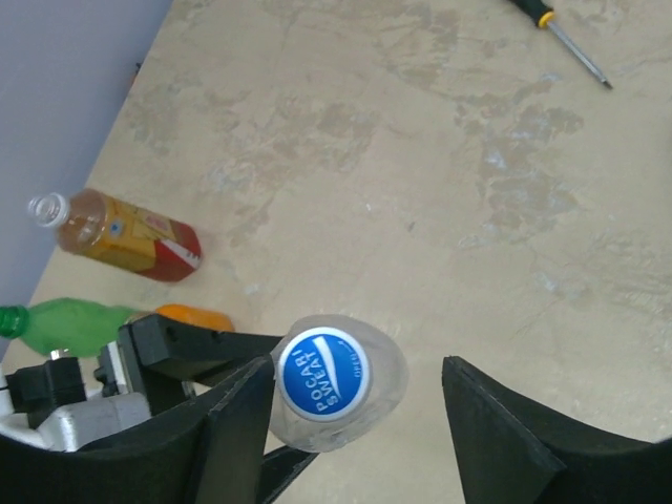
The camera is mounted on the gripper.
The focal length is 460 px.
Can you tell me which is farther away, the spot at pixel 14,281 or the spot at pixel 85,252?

spot at pixel 14,281

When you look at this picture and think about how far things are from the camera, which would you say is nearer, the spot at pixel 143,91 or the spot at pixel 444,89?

spot at pixel 444,89

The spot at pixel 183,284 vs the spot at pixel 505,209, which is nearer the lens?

spot at pixel 505,209

